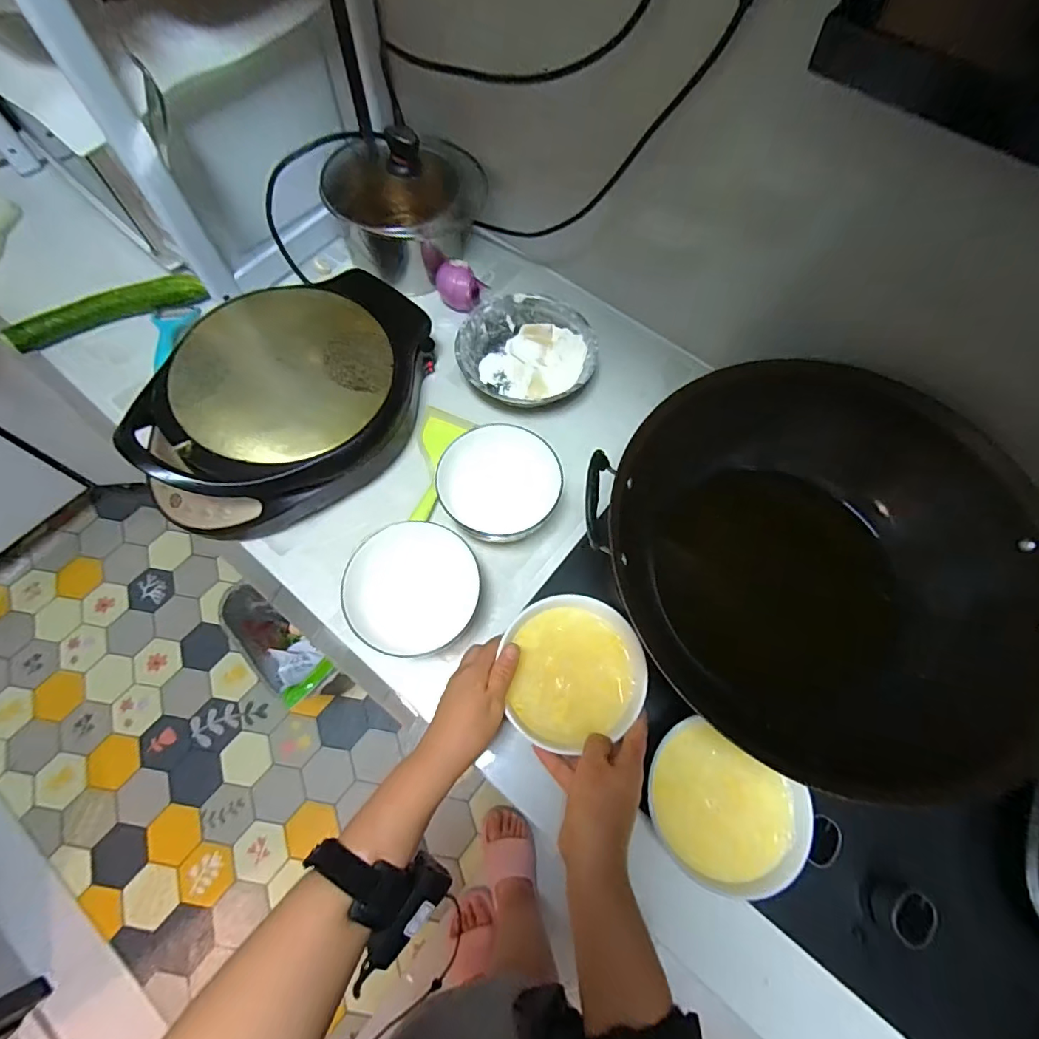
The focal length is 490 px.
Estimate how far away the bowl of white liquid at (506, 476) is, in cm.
59.0
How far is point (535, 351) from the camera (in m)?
0.651
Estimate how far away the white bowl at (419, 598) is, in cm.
55.2
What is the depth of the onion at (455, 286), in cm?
71.6
